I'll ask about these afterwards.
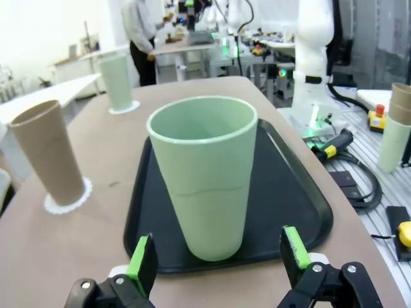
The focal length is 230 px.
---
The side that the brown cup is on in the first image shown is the left.
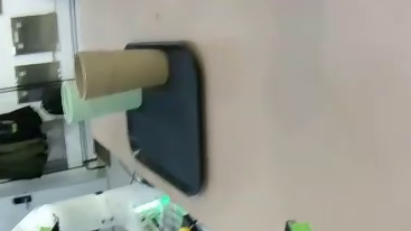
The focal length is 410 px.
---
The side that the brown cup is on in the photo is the left.
